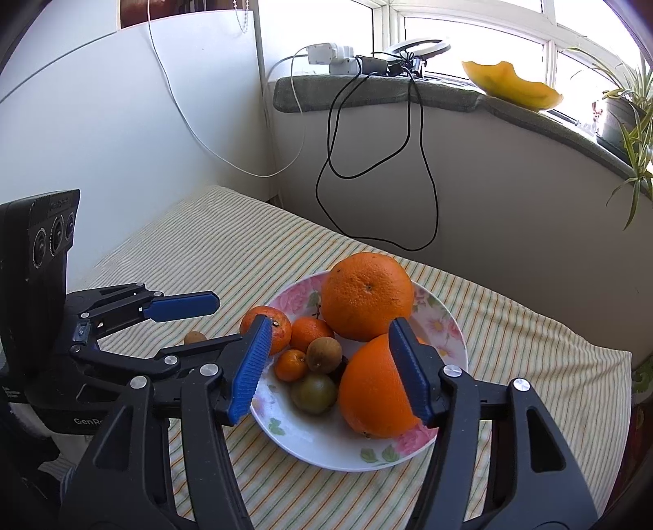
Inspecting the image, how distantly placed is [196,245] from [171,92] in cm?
30.1

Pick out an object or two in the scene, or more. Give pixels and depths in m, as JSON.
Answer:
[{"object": "round white floral-patterned plate", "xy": [318, 452], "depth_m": 0.127}]

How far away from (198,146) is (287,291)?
39.7cm

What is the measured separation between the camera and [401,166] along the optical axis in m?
0.410

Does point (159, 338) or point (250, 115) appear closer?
point (159, 338)

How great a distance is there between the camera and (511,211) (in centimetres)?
32.7

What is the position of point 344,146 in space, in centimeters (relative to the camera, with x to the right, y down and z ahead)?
(3.2, -21.4, 45.1)

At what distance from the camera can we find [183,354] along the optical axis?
103mm

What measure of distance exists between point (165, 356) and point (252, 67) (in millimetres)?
587

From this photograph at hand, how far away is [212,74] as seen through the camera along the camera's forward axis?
364 mm

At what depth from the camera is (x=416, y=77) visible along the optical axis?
1.152 feet

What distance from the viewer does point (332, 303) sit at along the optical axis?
0.182m

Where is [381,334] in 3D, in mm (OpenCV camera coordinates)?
(38, 55, 172)

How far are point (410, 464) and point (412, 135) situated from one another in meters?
0.429

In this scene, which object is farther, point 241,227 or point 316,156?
point 316,156

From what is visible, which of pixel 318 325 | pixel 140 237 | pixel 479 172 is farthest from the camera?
pixel 140 237

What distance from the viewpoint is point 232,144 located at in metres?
0.488

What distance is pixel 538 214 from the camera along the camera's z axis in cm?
29.5
